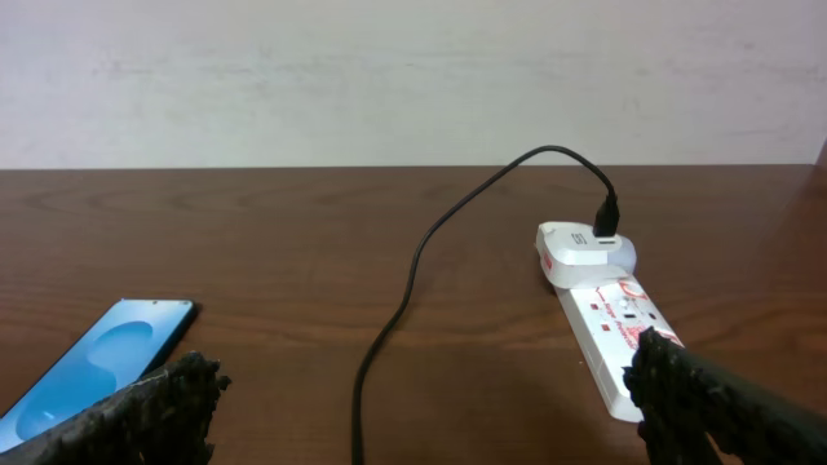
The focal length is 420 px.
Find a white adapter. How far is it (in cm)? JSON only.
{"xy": [587, 262], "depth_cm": 32.2}
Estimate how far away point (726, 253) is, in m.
0.413
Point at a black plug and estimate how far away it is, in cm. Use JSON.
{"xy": [607, 218], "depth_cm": 33.0}
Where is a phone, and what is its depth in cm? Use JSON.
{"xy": [127, 342], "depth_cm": 31.4}
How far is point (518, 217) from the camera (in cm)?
48.1
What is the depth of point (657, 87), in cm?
54.3
